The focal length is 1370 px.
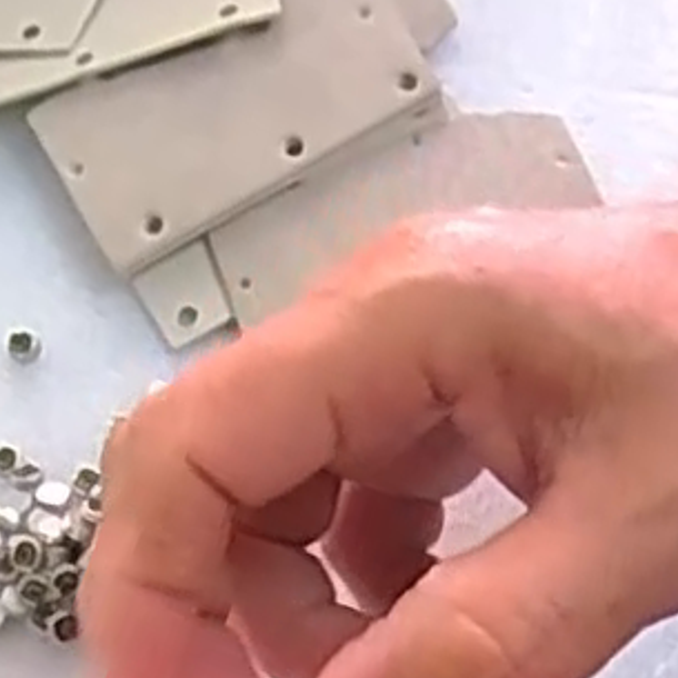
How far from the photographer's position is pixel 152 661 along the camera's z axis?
18.5 centimetres

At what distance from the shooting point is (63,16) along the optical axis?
0.343 metres

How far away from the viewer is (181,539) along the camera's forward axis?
18.5 cm

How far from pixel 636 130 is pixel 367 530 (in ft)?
0.436

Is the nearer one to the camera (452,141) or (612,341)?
(612,341)

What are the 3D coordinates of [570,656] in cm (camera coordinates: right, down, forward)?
(2.9, 4.0, 17.1)

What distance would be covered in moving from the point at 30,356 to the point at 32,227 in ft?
0.111

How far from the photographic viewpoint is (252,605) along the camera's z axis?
0.218 meters

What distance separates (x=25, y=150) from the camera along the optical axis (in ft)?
1.095

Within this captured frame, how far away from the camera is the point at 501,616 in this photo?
0.171 metres

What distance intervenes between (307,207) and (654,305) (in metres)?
0.139

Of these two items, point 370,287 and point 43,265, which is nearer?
point 370,287

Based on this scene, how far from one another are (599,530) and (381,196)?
0.148 meters

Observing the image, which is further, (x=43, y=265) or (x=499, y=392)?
(x=43, y=265)

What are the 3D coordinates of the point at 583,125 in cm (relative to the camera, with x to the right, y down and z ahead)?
(5.8, -5.0, 32.3)

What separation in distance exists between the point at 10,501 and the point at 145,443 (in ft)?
0.384

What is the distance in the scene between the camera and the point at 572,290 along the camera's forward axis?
0.183m

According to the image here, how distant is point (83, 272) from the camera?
0.321 m

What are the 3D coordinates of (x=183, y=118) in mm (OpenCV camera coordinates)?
(-35, -51, 322)

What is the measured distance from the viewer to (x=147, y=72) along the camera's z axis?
1.080 ft

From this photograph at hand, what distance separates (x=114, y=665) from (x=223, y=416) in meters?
0.036
